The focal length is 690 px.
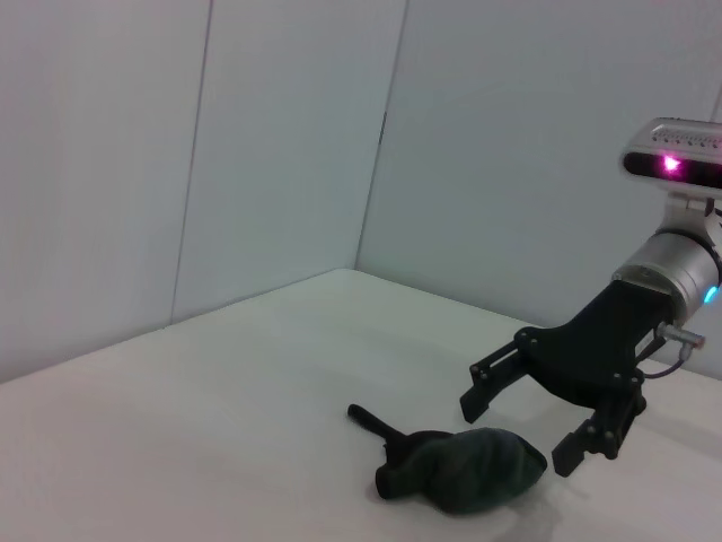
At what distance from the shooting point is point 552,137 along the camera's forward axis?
836 millimetres

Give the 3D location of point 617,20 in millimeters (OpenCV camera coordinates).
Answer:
(301, -289, 791)

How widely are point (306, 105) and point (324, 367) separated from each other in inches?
11.29

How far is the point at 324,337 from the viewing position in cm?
69.4

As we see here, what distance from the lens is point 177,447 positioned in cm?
45.5

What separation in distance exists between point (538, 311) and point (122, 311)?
1.736 ft

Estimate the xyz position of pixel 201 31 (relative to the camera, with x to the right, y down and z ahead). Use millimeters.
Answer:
(-124, -198, 563)

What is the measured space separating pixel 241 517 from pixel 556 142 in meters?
0.614

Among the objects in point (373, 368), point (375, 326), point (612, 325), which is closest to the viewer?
point (612, 325)

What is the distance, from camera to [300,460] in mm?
468

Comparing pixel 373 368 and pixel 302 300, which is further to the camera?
pixel 302 300

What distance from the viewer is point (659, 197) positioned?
0.804 metres

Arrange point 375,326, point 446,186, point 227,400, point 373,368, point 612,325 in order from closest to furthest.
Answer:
point 612,325 → point 227,400 → point 373,368 → point 375,326 → point 446,186

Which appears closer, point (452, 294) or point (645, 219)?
point (645, 219)

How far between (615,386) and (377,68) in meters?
0.536

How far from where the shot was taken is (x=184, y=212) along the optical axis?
621 millimetres

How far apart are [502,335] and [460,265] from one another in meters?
0.141

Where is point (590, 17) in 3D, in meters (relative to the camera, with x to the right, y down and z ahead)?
(0.273, -0.296, 0.801)

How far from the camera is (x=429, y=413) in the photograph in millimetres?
573

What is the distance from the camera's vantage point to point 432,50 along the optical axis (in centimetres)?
87.3

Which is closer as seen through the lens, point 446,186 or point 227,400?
point 227,400

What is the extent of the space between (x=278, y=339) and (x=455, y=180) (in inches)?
14.17

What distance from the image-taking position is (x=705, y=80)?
2.514 ft
